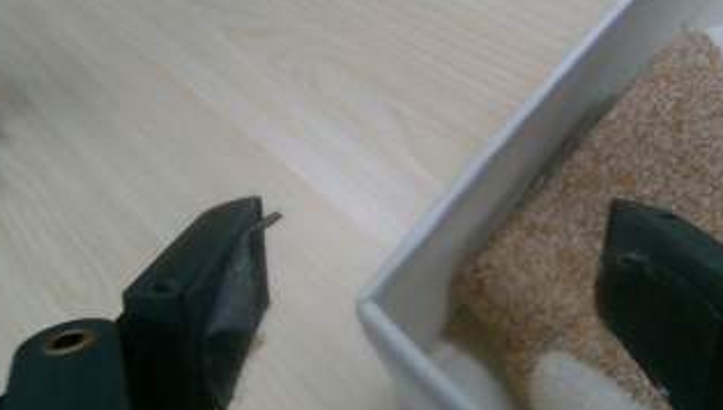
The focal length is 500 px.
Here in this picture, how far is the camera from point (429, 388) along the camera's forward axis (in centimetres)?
12.9

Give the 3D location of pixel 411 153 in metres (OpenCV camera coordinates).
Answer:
(0.029, -0.030, 0.289)

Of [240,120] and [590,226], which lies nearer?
[590,226]

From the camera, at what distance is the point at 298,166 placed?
0.299m

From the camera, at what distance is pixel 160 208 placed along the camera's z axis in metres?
0.302

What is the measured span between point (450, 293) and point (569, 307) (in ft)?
0.153

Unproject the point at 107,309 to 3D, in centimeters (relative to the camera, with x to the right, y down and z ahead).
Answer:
(-13.5, 5.6, 27.4)

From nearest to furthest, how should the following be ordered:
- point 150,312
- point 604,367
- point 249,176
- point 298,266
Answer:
point 150,312, point 604,367, point 298,266, point 249,176

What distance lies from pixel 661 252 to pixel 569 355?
108mm

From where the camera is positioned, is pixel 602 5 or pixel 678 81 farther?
pixel 602 5

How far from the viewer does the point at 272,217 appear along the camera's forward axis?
283 millimetres

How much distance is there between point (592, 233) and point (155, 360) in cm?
16.2

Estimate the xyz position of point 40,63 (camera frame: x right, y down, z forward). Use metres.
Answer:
(-0.247, -0.109, 0.393)

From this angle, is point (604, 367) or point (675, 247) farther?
point (604, 367)

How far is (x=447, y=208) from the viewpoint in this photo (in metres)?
0.153

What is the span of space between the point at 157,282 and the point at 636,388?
156mm

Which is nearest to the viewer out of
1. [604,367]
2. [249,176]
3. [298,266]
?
[604,367]

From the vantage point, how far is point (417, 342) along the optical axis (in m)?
0.207

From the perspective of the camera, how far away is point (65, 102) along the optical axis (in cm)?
36.5

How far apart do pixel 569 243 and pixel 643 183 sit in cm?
3.4

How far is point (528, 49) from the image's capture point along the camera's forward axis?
314mm

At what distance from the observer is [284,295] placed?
0.852 ft

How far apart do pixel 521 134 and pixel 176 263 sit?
130 mm
